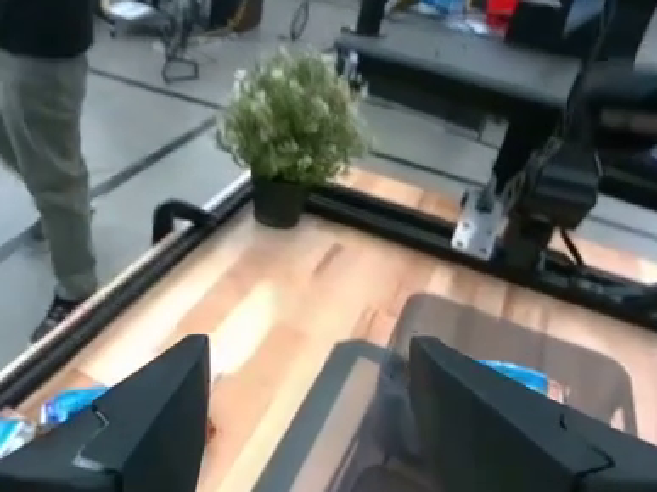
> Please tell me the depth of the spot at 498,302 as seen from the camera. Use a full sentence.
The distance between the lens and the spot at 498,302 is 693 millimeters.
> The spot at 608,107 — depth? Use a full sentence.
The z-distance from the camera to the spot at 608,107 is 338 millimeters.
> How far back from the lens is the spot at 73,333? Use a full sentence.
The scene depth at the spot at 73,333 is 496 millimeters.
> Ranking the spot at 505,97 and the spot at 117,129 by distance from the camera, which comes out farther? Use a full sentence.
Of the two, the spot at 505,97 and the spot at 117,129, the farther is the spot at 117,129.
> Find the distance between the spot at 476,2 and the camera. Use a full sentence.
The range from the camera to the spot at 476,2 is 1422 millimeters.
> Guess how far the spot at 124,0 is from the lens. Use a full sentence.
Seen from the camera, the spot at 124,0 lies at a depth of 3795 millimeters.
